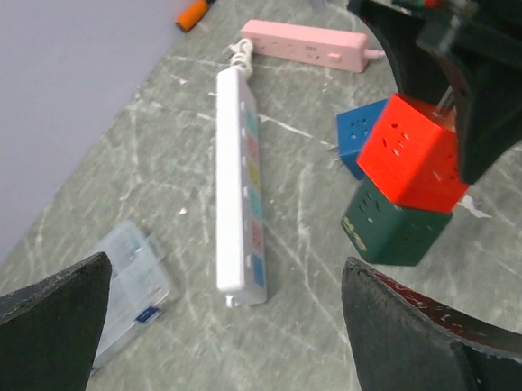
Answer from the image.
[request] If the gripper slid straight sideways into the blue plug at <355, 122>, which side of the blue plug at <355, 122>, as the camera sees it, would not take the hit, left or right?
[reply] Right.
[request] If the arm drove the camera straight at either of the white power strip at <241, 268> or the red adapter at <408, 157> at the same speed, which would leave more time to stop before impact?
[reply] The white power strip.
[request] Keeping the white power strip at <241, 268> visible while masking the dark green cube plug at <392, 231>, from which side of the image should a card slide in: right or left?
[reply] Right.
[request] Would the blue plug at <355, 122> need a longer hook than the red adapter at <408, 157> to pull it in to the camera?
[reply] Yes.
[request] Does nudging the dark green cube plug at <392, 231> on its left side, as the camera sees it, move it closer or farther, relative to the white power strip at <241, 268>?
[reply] Farther.
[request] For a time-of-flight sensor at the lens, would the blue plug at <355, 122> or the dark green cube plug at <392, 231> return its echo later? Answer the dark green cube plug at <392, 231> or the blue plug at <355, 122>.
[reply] The blue plug.
